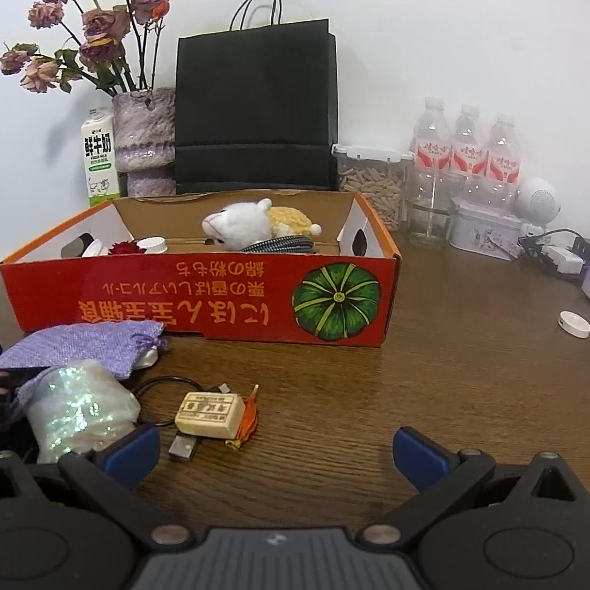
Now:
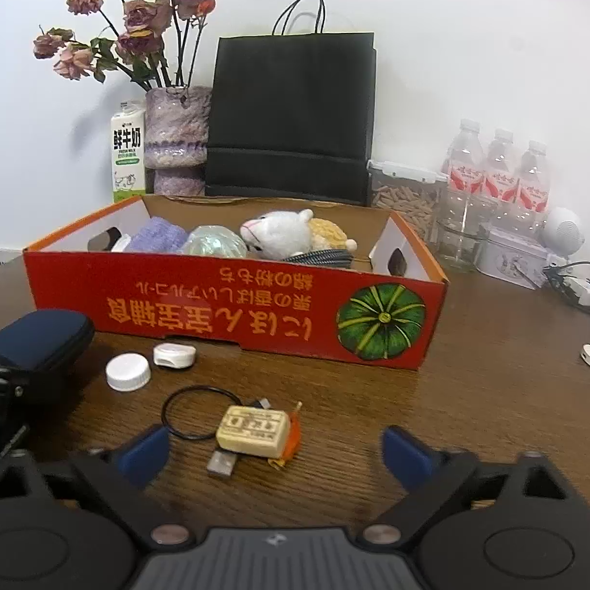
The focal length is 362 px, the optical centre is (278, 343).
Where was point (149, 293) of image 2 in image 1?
[115, 293]
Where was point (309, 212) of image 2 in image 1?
[267, 201]
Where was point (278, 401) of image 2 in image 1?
[238, 386]
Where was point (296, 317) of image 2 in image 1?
[253, 303]
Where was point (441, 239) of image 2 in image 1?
[412, 217]
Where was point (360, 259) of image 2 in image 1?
[326, 243]
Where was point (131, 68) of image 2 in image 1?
[95, 75]
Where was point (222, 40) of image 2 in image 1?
[181, 40]
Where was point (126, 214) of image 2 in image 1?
[97, 219]
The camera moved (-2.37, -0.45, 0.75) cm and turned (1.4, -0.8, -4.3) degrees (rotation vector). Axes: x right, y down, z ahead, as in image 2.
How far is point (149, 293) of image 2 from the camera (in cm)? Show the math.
Match in image 1: (115, 293)
Lens distortion: too large to triangulate
Estimated depth: about 24.0 cm
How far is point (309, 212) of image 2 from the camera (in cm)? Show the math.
Match in image 1: (267, 201)
Lens distortion: too large to triangulate
Estimated depth: about 31.0 cm
